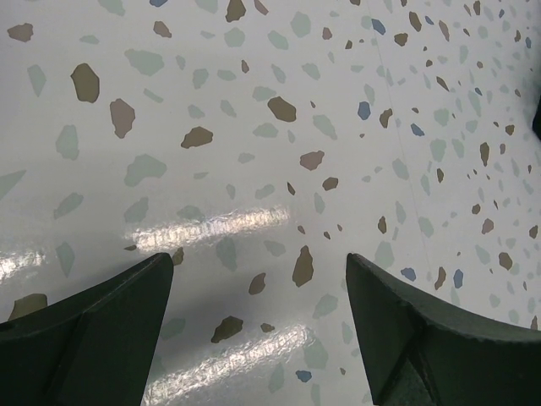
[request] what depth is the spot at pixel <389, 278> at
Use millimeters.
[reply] 108 mm.
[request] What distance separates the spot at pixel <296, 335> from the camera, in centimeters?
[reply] 19.6 cm.
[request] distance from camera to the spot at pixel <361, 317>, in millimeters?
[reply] 121 mm.
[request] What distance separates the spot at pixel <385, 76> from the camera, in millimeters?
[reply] 265 mm.
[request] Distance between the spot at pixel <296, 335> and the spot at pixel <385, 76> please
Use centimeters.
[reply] 20.9 cm.
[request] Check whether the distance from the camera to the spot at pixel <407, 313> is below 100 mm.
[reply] Yep.
